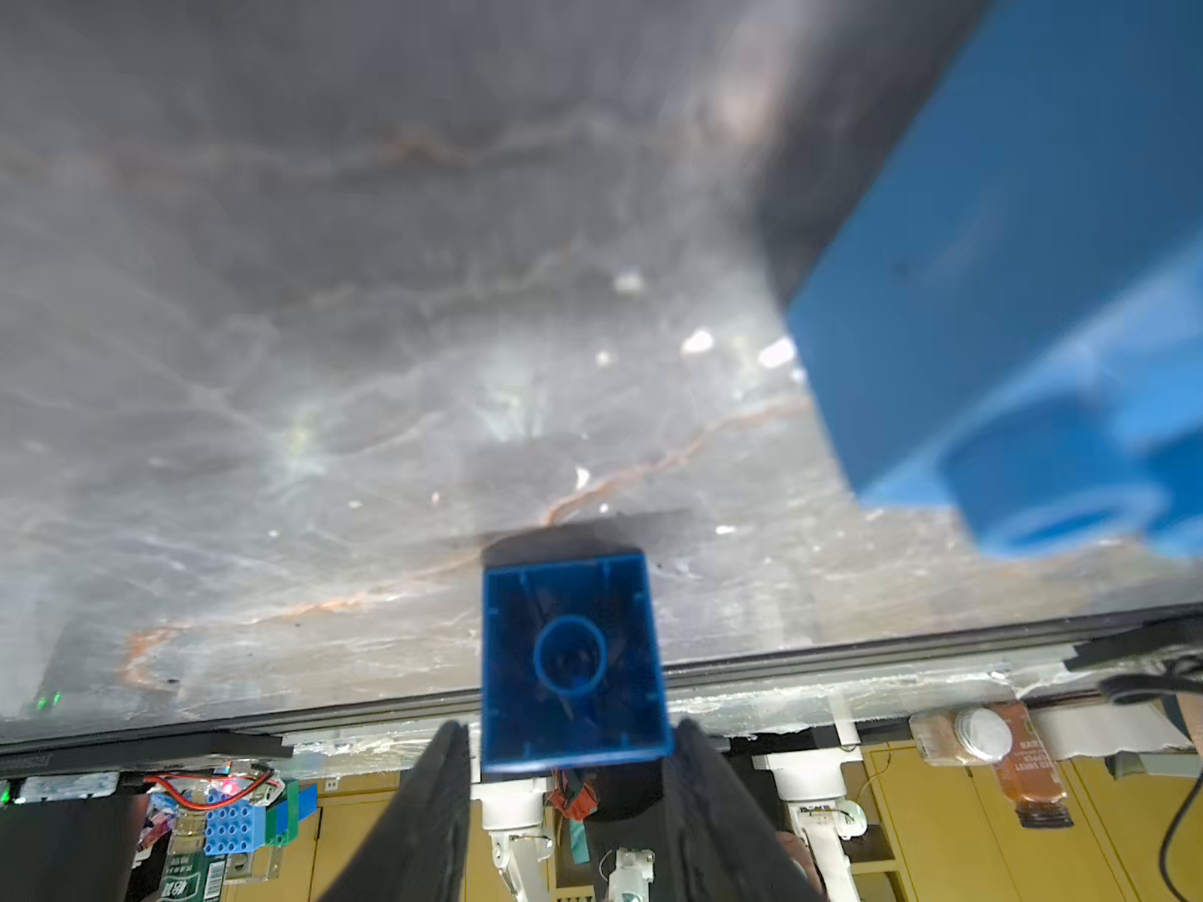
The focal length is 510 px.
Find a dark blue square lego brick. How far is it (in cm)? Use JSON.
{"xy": [573, 690], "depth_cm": 8.0}
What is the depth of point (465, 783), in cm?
9.0
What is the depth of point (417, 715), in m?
0.242
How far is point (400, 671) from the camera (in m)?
0.170
